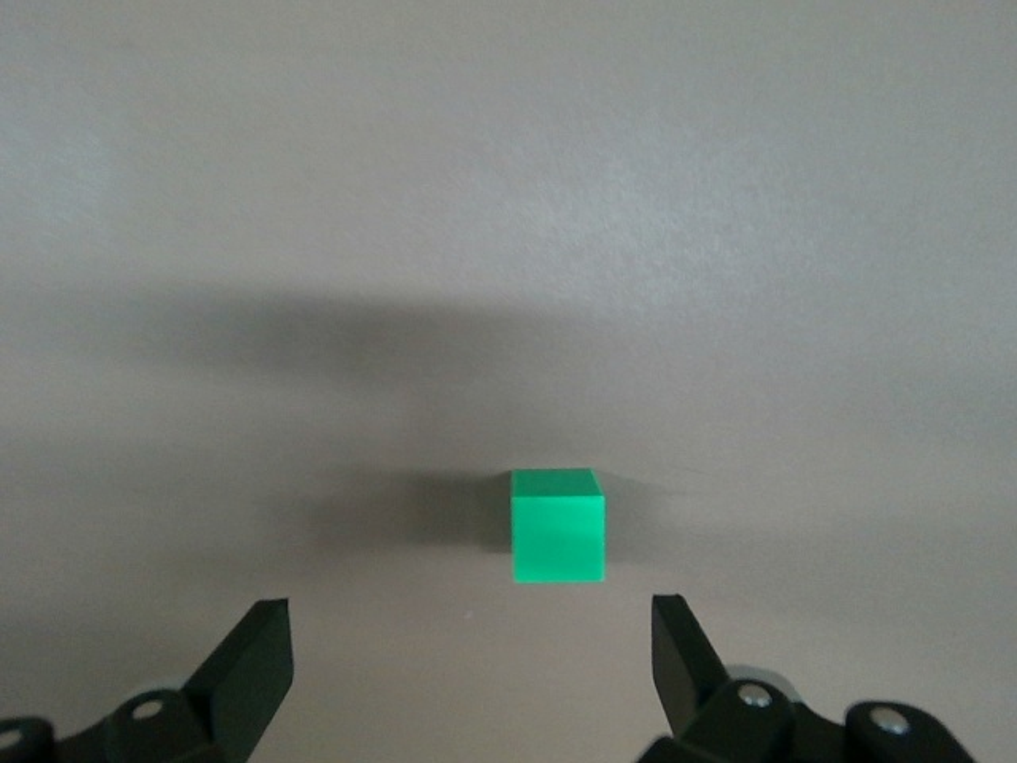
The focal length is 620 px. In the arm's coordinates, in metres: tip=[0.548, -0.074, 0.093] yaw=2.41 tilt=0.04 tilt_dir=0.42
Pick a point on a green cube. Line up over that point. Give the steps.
Green cube: pixel (560, 509)
Spot straight below the gripper: (487, 494)
Offset right in the image ≈ 0.027 m
Offset up in the image ≈ 0.006 m (as if seen from straight overhead; perspective puts the point's pixel below the landing spot)
Image right, in the arm's axes = (cos(yaw), sin(yaw)) = (cos(2.41), sin(2.41)) = (-0.744, 0.668)
Image up, in the arm's axes = (-sin(yaw), cos(yaw)) = (-0.668, -0.744)
Move = offset right · image right + offset up · image up = 0.027 · (-0.744, 0.668) + 0.006 · (-0.668, -0.744) = (-0.024, 0.014) m
New position = tip + move = (0.548, -0.074) + (-0.024, 0.014) = (0.524, -0.060) m
Distance to move = √((-0.024)² + 0.014²) = 0.028 m
Lined up to begin with (within 0.02 m)? 0.028 ≥ 0.02, so no
